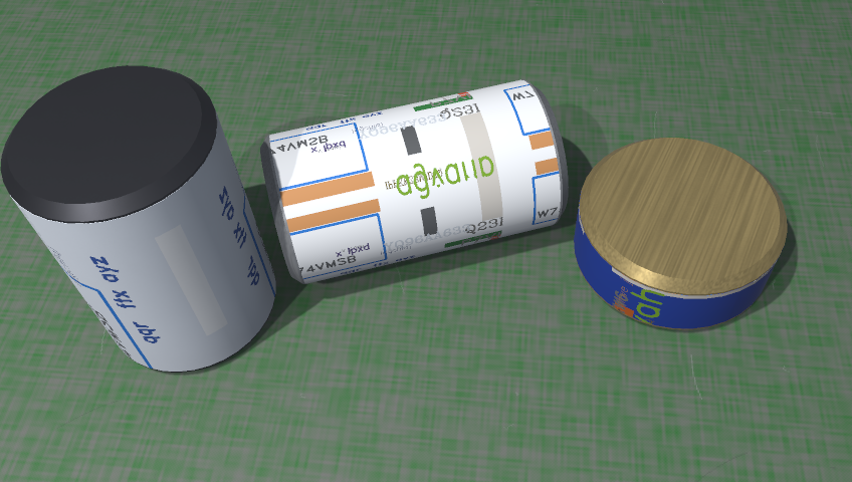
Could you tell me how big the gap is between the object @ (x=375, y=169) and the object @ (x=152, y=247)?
Approximately 0.3 inches.
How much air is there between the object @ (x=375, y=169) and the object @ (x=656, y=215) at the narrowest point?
Approximately 0.2 inches.
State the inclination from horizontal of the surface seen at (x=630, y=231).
Approximately 0°.
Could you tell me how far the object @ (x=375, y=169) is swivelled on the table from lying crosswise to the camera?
Approximately 14°.
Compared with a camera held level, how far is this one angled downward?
Approximately 53°.
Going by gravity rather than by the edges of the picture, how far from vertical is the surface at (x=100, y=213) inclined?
Approximately 45°.
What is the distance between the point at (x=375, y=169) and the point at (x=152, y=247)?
Approximately 3.6 inches.
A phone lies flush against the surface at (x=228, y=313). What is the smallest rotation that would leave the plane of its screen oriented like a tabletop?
Approximately 90°.
